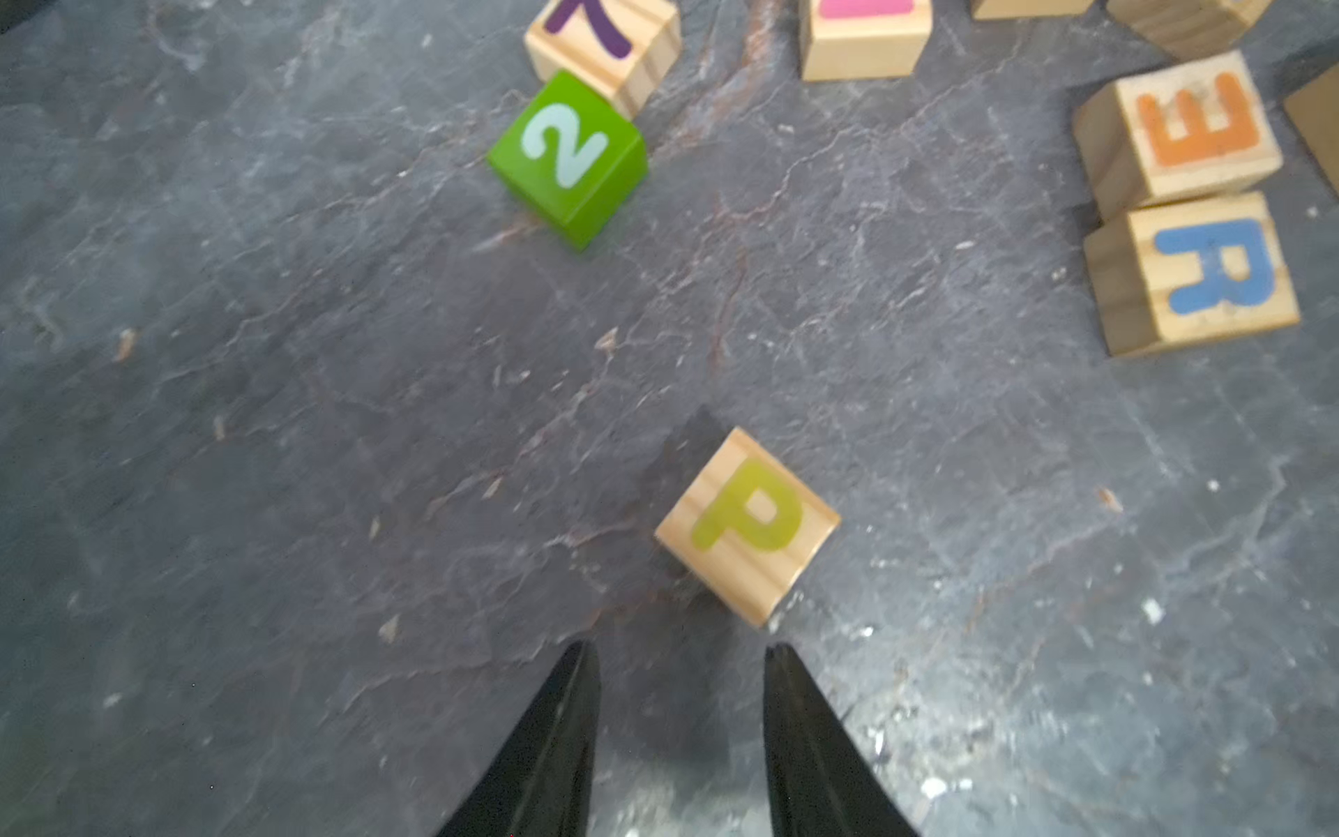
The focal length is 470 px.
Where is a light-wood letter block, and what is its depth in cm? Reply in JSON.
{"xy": [1188, 271], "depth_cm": 10.5}
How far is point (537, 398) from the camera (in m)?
0.125
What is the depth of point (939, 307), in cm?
12.2
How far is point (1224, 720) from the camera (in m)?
0.106
